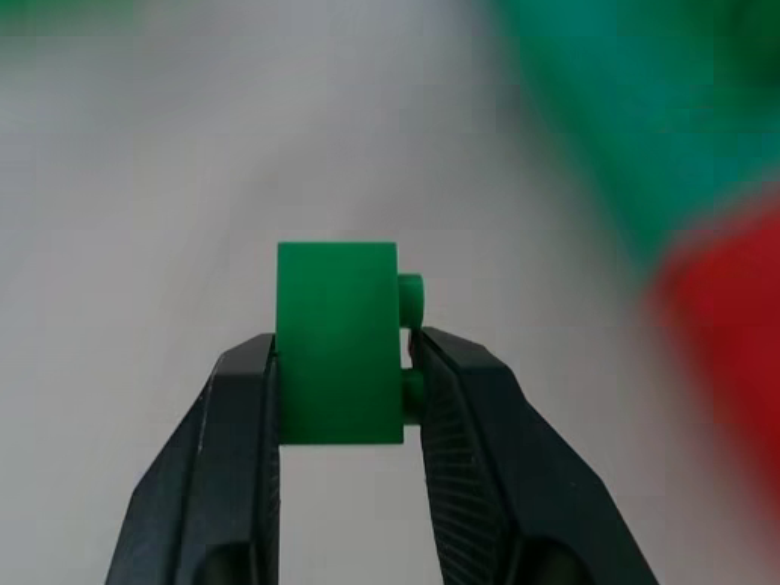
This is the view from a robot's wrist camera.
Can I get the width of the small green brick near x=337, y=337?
My estimate is 0.019 m.
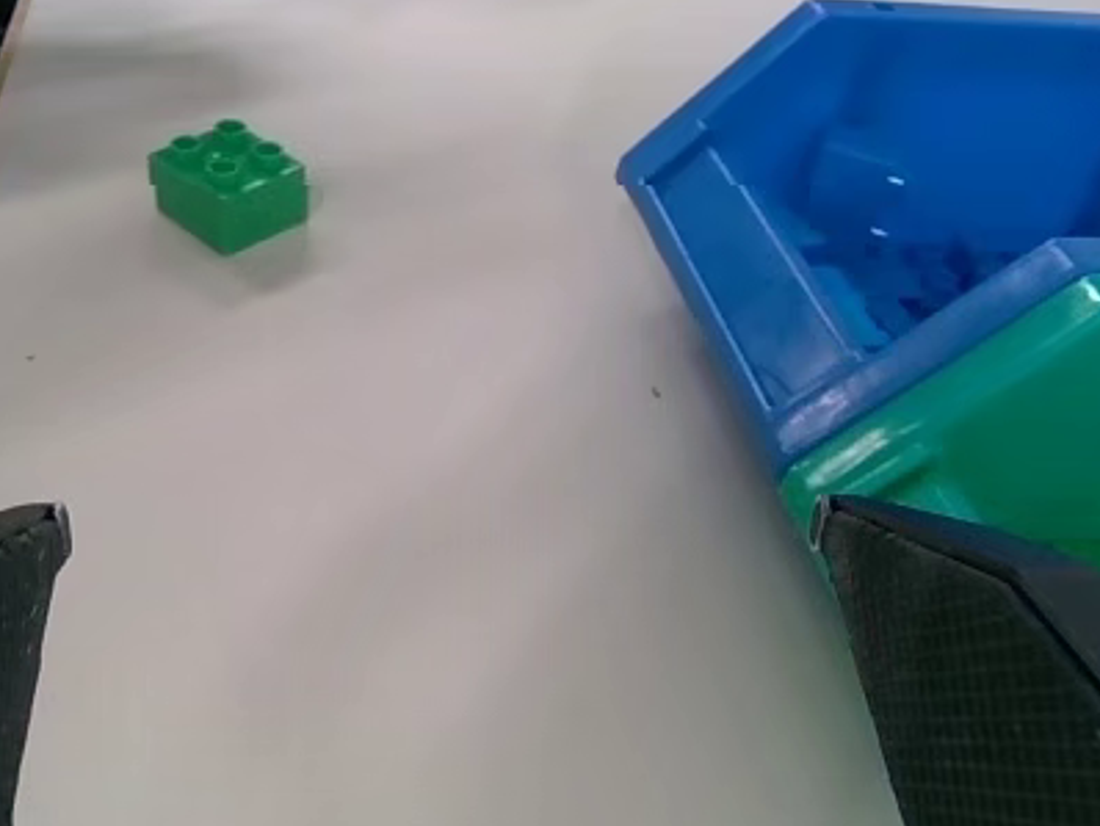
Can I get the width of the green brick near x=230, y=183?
My estimate is 0.041 m.
